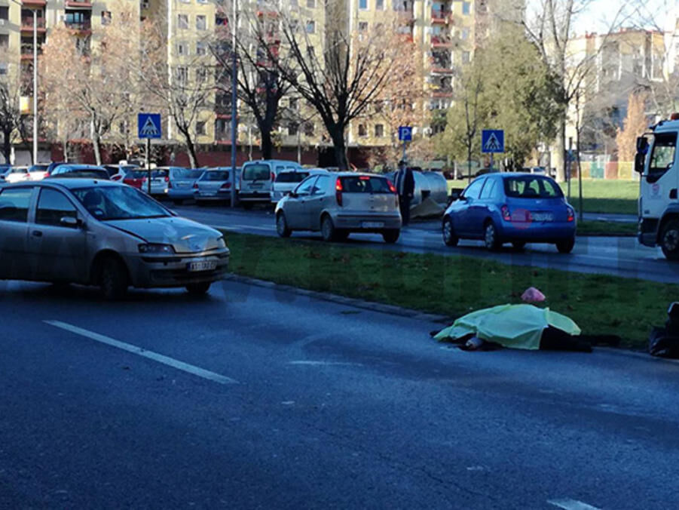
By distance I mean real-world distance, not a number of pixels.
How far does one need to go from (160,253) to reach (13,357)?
4194 mm

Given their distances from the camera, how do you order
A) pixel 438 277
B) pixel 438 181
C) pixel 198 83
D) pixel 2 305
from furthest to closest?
1. pixel 198 83
2. pixel 438 181
3. pixel 438 277
4. pixel 2 305

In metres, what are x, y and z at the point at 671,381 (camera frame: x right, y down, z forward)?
(2.54, 0.97, 8.92)

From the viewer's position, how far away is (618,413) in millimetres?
7686

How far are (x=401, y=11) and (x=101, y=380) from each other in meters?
59.8

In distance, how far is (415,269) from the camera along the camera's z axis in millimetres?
17921

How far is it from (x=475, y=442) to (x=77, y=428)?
2.43m

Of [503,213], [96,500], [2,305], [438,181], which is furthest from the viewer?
[438,181]

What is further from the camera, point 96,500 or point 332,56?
point 332,56

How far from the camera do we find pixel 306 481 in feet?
19.3

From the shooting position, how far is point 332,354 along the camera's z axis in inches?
400

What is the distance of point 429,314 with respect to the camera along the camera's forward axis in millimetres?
12960

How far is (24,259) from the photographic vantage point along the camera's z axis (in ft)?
48.4

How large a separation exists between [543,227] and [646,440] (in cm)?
1646

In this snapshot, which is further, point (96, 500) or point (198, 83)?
point (198, 83)

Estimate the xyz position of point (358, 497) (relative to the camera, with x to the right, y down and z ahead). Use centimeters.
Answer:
(9, 117, 561)

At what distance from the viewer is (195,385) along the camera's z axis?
8.62 metres

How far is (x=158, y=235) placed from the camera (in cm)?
1421

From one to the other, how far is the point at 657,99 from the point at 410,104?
53.6 feet

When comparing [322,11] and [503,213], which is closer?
[503,213]

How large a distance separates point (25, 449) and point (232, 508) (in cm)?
176

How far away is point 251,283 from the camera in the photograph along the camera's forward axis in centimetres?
1674

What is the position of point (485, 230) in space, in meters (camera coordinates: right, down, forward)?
(3.00, -0.50, 23.89)
